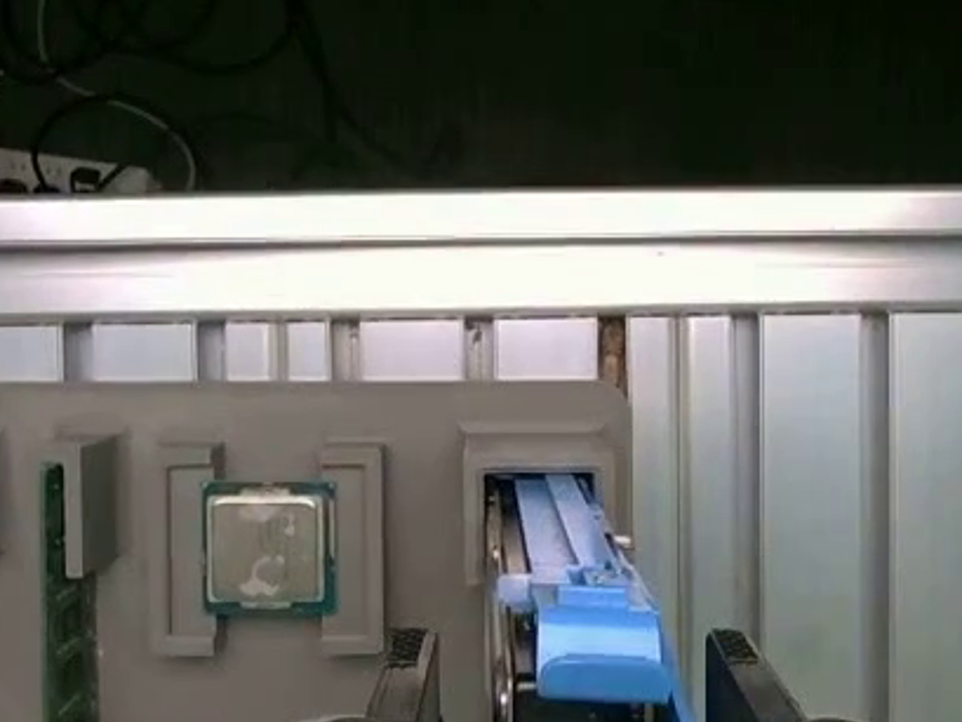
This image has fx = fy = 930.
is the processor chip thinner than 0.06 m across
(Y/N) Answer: Y
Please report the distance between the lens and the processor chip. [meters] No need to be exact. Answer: Around 0.26 m
